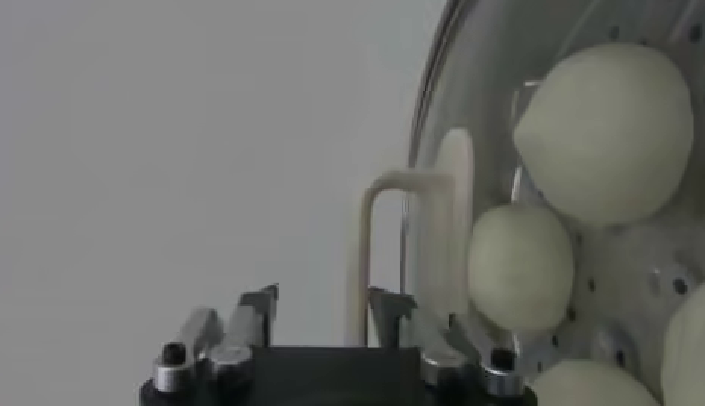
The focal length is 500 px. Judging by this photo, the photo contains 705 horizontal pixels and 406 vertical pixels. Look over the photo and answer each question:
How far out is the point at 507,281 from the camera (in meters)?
0.274

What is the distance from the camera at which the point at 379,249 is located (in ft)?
1.728

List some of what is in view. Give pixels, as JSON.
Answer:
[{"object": "handle", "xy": [358, 261]}]

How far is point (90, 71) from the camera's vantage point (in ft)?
1.498

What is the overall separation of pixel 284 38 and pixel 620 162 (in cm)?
38.0

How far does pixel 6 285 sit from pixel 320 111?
1.175 feet

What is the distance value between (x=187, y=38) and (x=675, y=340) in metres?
0.452

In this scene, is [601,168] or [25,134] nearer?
[601,168]

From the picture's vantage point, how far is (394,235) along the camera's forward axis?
1.724ft

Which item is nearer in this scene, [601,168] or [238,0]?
[601,168]

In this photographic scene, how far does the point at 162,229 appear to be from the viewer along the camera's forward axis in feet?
1.588

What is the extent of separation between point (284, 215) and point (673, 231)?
0.350 m

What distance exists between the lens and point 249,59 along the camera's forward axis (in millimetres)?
482

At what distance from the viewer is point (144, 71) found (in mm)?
465

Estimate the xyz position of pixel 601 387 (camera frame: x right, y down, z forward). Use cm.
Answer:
(10.1, 7.5, 21.8)

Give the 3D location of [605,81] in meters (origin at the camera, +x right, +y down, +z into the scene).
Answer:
(0.095, -0.046, 0.195)

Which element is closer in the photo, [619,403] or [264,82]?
[619,403]

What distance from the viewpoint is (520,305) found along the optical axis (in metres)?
0.261
